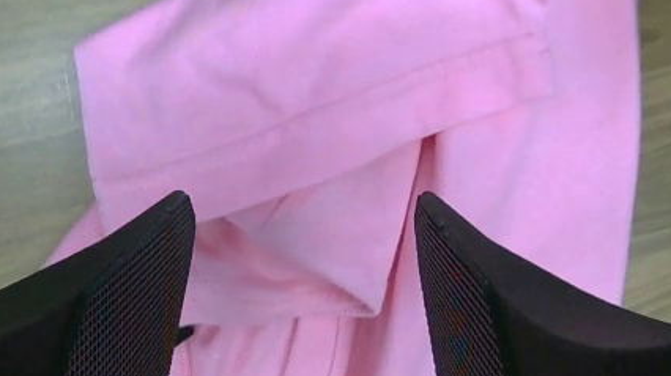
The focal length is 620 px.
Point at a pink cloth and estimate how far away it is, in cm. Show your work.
Location: (437, 41)
Endpoints: (84, 121), (638, 121)
Span in the image = 638 − 84 = 554 px
True span ≈ 20.6 cm
Depth = focal length × true span / span in the image = 620 × 20.6 / 554 = 23.1 cm
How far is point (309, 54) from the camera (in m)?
0.214
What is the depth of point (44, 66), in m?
0.222
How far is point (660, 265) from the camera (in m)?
0.270
